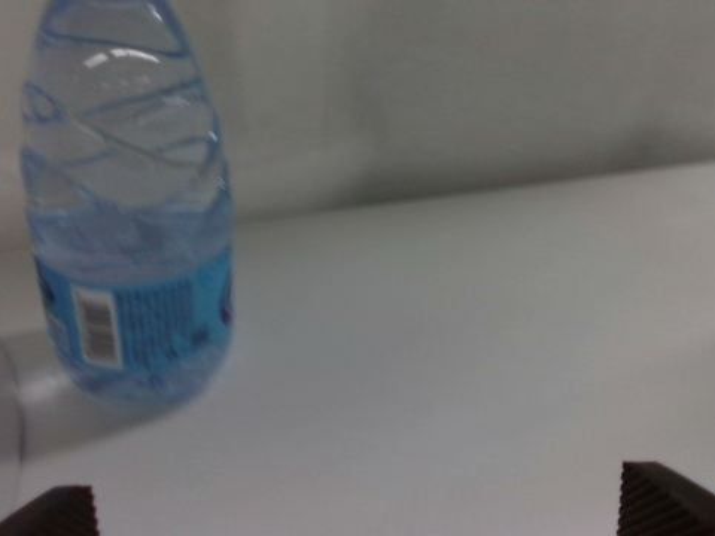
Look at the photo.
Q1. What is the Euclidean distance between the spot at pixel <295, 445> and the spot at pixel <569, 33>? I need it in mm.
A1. 281 millimeters.

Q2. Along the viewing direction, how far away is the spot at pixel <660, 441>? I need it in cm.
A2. 25.5 centimeters.

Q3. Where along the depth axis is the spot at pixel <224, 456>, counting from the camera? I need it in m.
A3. 0.233 meters.

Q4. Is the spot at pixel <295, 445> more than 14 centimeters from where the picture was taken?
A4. Yes.

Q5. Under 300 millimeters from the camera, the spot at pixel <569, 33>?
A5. No.

